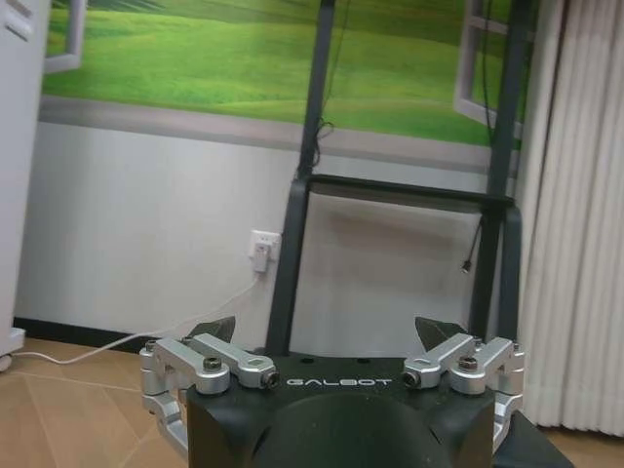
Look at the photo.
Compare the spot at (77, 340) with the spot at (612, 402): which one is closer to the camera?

The spot at (612, 402), it seems.

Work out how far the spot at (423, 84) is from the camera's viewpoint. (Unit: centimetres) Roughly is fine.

116 cm from the camera.

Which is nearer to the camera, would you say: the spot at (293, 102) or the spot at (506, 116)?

It looks like the spot at (506, 116) is nearer.

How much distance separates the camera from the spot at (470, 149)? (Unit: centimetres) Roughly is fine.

It's about 116 cm away.

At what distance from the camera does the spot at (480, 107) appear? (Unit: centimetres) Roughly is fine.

Close to 116 cm.

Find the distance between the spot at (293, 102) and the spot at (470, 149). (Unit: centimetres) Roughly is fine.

Best guess: 56 cm.

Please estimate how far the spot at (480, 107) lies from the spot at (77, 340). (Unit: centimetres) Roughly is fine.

145 cm

